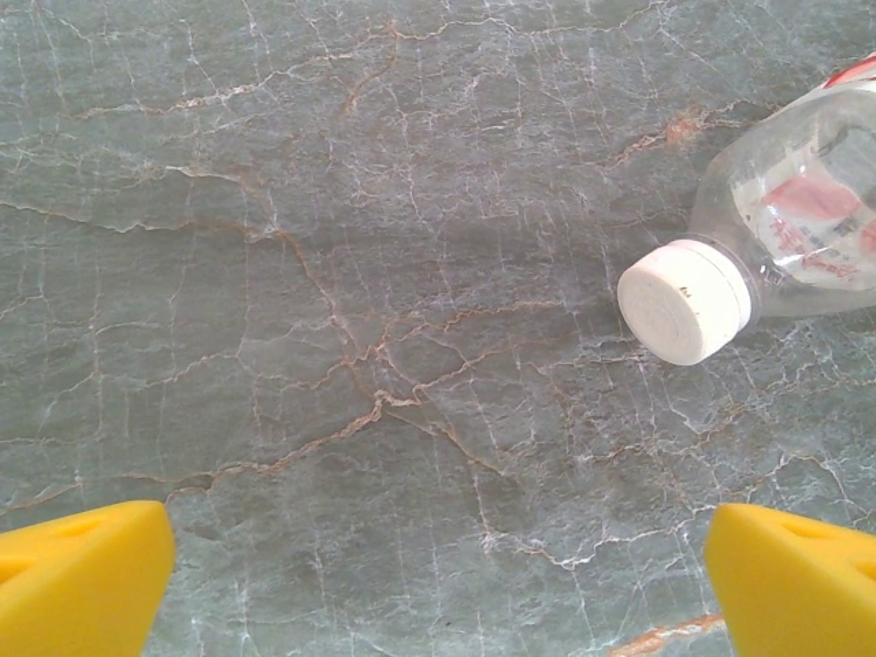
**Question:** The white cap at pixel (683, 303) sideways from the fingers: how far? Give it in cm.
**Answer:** right: 6.2

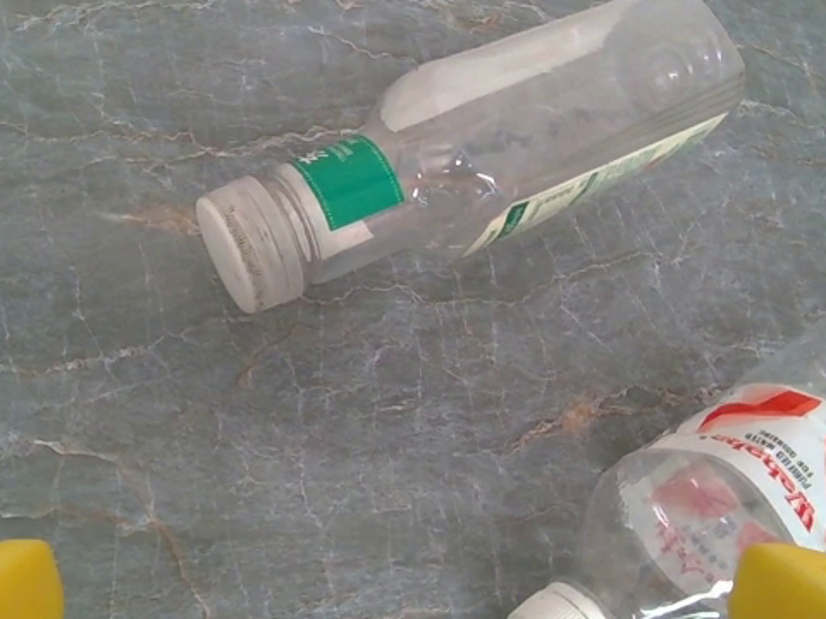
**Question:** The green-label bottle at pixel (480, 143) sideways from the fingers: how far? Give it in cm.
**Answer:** right: 2.7

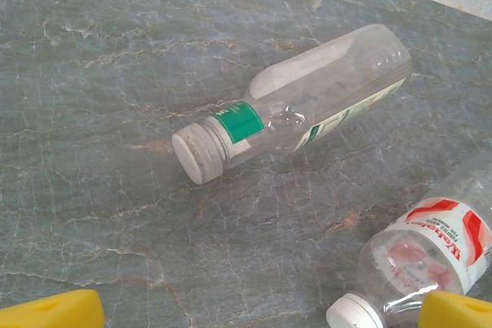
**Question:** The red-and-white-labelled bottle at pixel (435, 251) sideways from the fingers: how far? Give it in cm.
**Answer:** right: 11.1

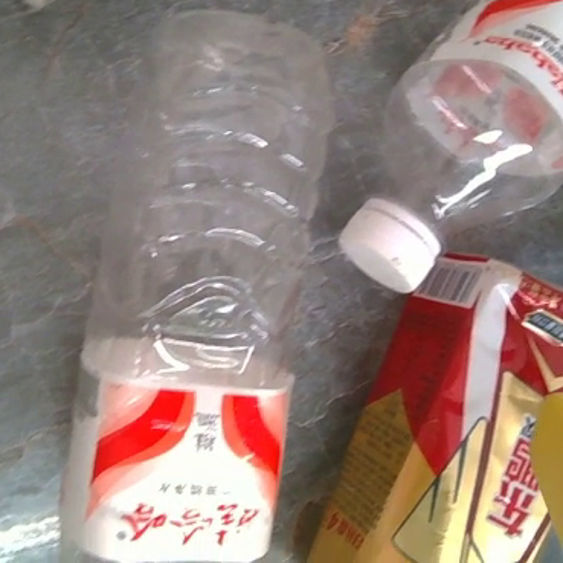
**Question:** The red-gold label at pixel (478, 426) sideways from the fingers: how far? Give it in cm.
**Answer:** right: 8.1

